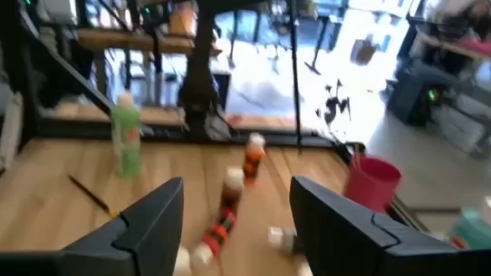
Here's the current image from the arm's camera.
[request] How far are the gripper fingertips from the teal white-capped bottle at (125, 113)? (in centimetres) Return JSON.
[reply] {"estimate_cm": 43.8}
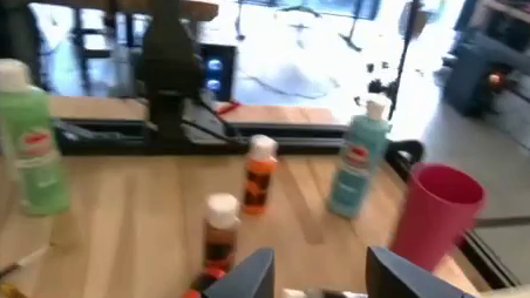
[request] How far are the gripper fingertips from the bottle at (17, 102)? (in centimetres) Return JSON.
[reply] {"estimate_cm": 37.4}
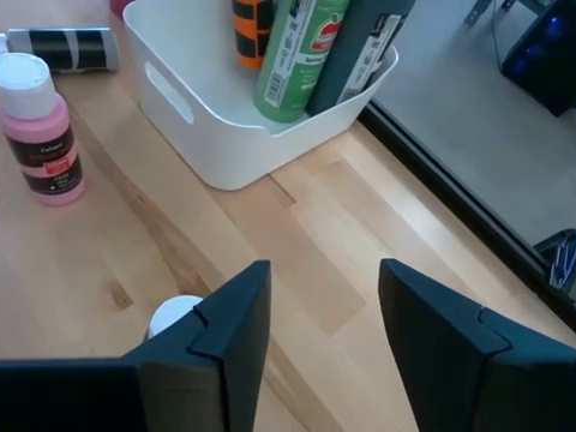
[request] How far are the gripper fingertips from the pink bottle at (33, 114)? (in centimetres) Return JSON.
[reply] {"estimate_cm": 18.6}
